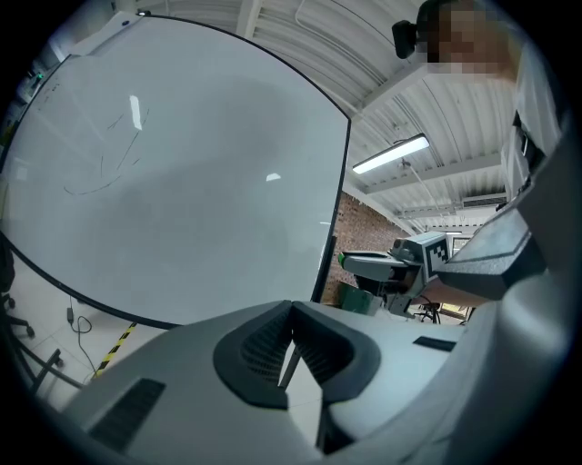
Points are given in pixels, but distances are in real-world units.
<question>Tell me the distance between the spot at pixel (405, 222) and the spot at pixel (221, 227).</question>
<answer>Around 566.2 centimeters</answer>
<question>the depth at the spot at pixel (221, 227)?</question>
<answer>Around 29.0 centimeters</answer>
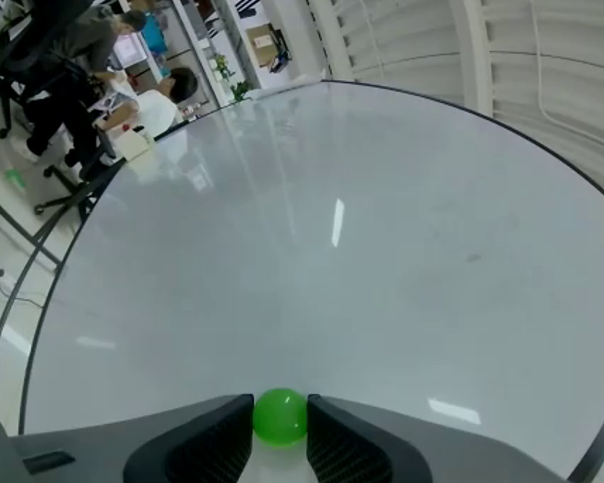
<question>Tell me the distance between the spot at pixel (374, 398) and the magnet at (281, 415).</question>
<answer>Around 5.9 centimeters</answer>
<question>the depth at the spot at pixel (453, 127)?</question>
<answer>Around 34.5 centimeters</answer>
